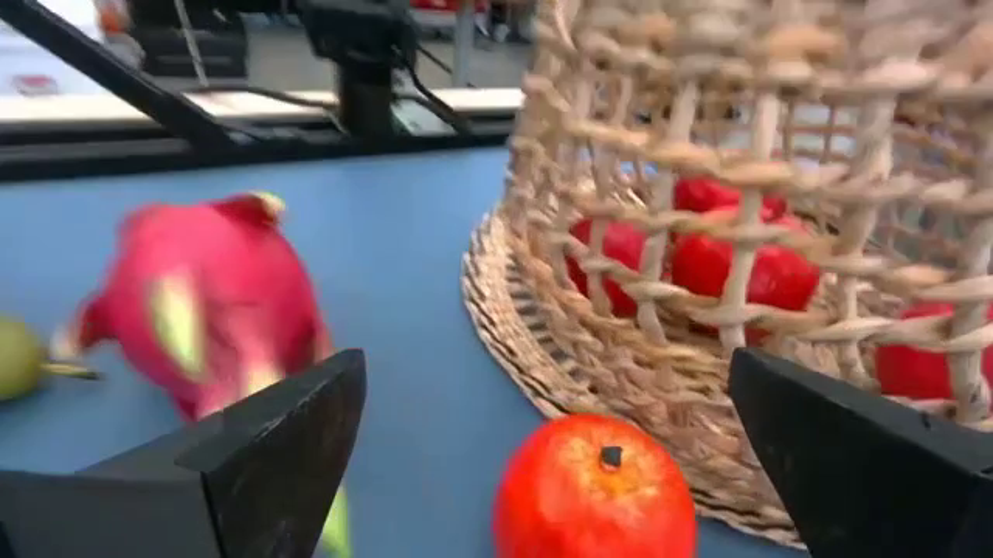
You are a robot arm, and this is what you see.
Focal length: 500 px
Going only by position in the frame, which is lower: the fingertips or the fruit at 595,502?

The fruit at 595,502.

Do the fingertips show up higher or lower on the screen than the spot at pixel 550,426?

Higher.

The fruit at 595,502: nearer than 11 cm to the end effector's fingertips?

Yes.

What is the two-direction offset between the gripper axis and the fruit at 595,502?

2.2 cm to the right; 7.3 cm down.

